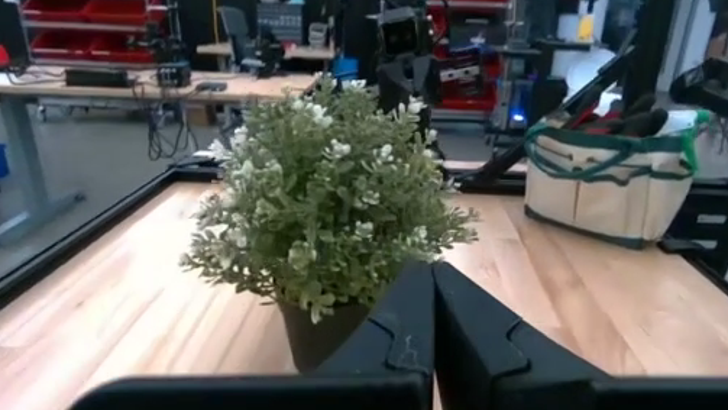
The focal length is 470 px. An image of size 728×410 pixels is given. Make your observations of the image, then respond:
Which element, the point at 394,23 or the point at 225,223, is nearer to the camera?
the point at 225,223

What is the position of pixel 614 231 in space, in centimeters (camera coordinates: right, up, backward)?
(32.0, -3.3, -57.9)

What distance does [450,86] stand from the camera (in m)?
0.571

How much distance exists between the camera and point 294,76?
9.015 ft

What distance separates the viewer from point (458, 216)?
32.0 centimetres

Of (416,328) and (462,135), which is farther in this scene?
(462,135)

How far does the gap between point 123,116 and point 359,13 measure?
262.1 cm

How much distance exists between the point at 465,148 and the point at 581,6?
160.6 centimetres

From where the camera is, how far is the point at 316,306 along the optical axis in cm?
26.8

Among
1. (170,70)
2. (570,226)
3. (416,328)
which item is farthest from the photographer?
(170,70)

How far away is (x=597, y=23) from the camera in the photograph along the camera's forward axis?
4.058 metres

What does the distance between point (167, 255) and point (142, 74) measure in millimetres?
1993

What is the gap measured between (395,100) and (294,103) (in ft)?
0.872

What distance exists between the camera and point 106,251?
55.5 centimetres

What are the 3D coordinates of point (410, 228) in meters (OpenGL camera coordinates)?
(0.028, -0.014, -0.285)

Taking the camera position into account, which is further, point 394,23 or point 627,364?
point 394,23

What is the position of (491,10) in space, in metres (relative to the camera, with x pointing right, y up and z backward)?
(1.315, 1.999, -4.747)

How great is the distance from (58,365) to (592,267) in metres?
0.536

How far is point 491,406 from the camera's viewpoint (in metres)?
0.060

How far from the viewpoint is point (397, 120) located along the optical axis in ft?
0.987

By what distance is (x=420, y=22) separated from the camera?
0.552 meters

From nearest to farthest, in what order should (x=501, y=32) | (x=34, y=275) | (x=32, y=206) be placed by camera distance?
(x=34, y=275)
(x=32, y=206)
(x=501, y=32)

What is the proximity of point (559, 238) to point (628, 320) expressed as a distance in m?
0.182
